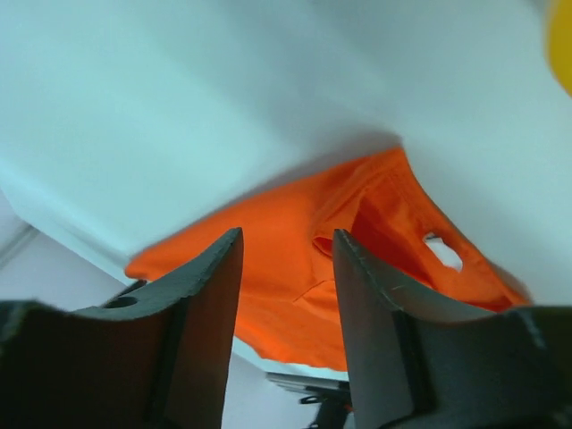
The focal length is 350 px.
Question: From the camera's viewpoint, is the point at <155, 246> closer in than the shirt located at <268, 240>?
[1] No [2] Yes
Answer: [1] No

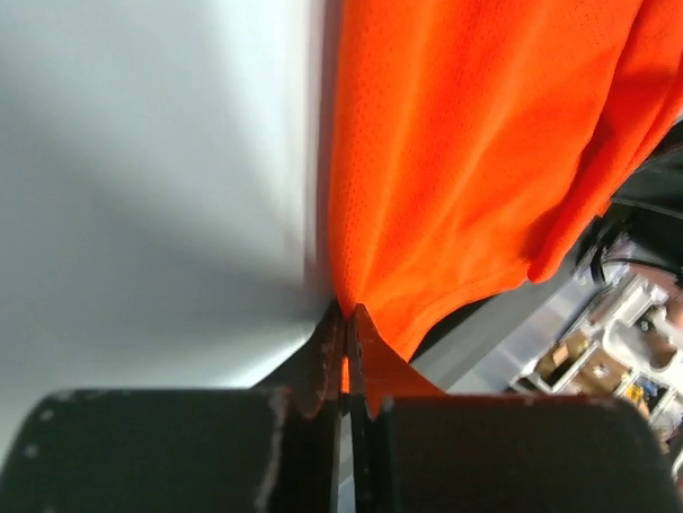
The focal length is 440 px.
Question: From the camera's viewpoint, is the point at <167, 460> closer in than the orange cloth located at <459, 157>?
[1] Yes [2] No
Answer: [1] Yes

